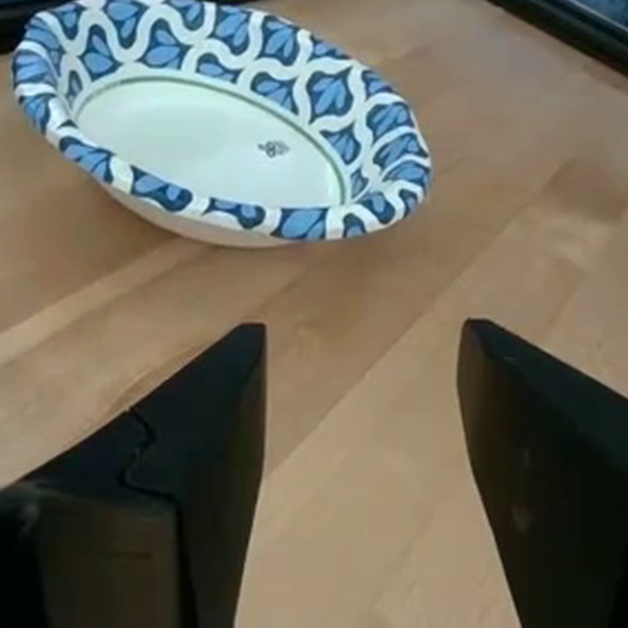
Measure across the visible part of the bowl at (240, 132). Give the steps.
Physical size ≈ 16.7 cm
Opposite edges: (17, 88), (428, 159)
Apparent size = √((428 - 17)² + (159 - 88)²) = 417 px
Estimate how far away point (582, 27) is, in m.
0.69
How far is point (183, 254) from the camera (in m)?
0.28
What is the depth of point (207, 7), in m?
0.35
